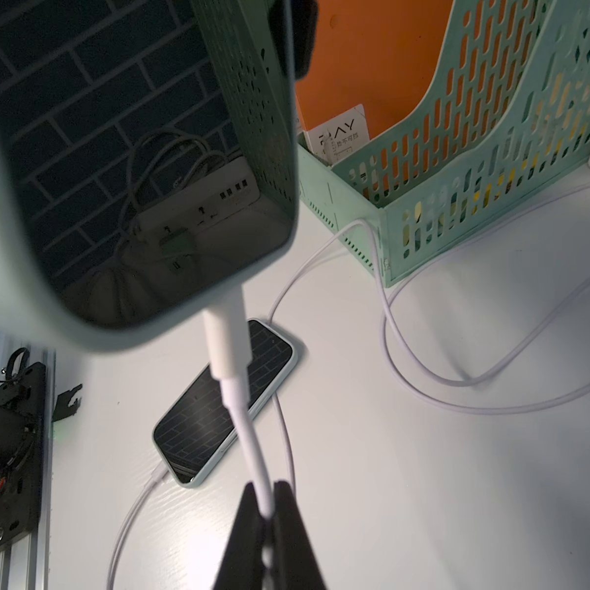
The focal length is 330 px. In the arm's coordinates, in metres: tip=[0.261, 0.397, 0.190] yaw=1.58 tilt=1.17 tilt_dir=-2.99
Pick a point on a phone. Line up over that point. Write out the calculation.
Phone: at (193, 435)
Where the gripper would land: (344, 553)
Offset right in the picture ≈ -0.121 m
Offset up in the picture ≈ 0.083 m
Picture right, in the arm's axes = (cos(yaw), sin(yaw)) = (cos(1.58), sin(1.58)) = (-0.009, 1.000)
Picture up, in the arm's axes = (-sin(yaw), cos(yaw)) = (-1.000, -0.009)
Move = offset right · picture right + offset up · picture up = -0.121 · (-0.009, 1.000) + 0.083 · (-1.000, -0.009) = (-0.082, -0.122) m
New position = tip + move = (0.261, 0.397) + (-0.082, -0.122) = (0.179, 0.275) m
Length of the move = √((-0.082)² + (-0.122)²) = 0.147 m
Lined up to begin with (within 0.02 m)? 0.147 ≥ 0.02, so no
